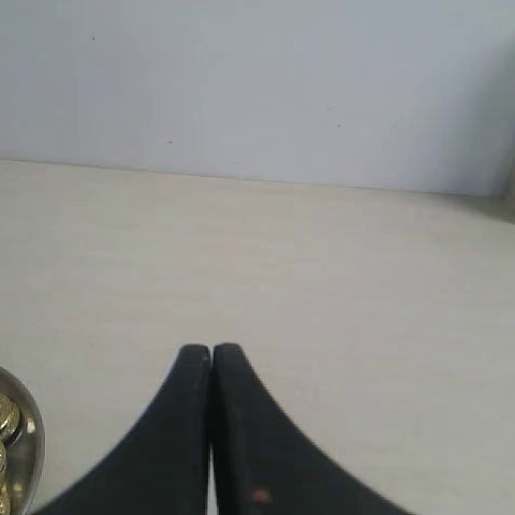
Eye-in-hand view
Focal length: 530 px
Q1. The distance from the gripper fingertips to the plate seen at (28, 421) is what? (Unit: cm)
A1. 26 cm.

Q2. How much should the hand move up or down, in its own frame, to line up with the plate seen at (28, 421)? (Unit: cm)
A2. Down 15 cm.

